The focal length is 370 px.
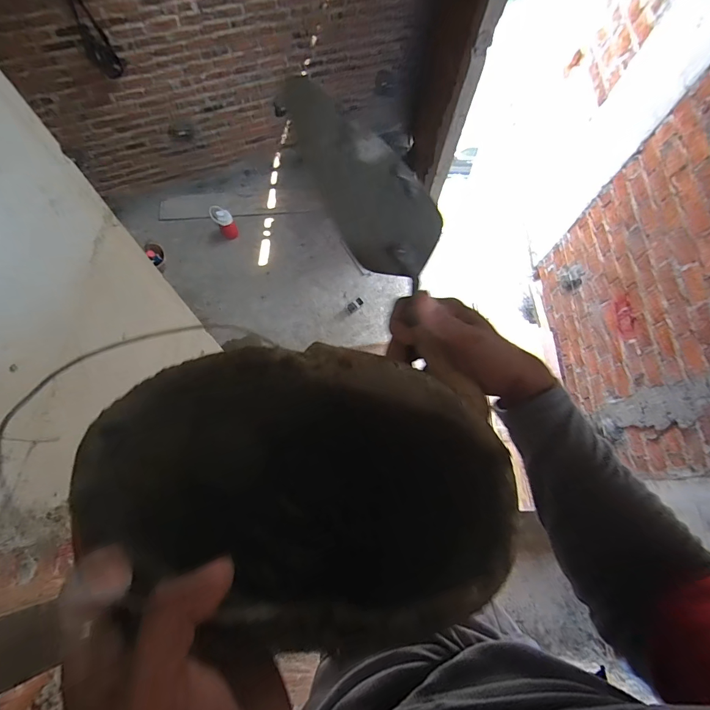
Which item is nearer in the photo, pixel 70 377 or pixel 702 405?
pixel 70 377

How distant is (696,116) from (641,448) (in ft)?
5.994

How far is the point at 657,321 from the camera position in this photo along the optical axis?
2142 millimetres

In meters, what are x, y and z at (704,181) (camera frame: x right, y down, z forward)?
(1.796, -0.894, 1.913)

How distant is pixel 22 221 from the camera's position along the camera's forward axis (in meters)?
0.472

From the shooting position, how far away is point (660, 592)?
258 millimetres

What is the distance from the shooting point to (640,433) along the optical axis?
2221 millimetres

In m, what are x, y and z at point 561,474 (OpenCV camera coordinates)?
(0.173, 0.100, 0.312)

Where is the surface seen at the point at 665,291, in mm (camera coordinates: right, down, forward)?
(1760, -358, 2107)

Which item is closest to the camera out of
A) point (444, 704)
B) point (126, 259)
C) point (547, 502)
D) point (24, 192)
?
point (444, 704)

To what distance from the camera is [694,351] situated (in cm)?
191.9

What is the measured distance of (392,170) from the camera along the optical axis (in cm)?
27.9

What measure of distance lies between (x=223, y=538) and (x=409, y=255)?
29.9cm

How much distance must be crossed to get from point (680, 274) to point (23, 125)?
105.81 inches

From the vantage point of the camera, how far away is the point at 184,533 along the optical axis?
0.310 metres

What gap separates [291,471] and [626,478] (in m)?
0.293

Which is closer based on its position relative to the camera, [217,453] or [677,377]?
[217,453]

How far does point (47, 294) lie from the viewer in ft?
1.689

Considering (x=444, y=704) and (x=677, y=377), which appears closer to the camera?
(x=444, y=704)

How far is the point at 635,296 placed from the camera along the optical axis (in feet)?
7.534

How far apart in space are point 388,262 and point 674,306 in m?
2.454

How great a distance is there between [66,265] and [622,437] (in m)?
2.852

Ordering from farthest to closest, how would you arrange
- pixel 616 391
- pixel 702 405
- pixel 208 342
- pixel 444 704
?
pixel 616 391
pixel 702 405
pixel 208 342
pixel 444 704
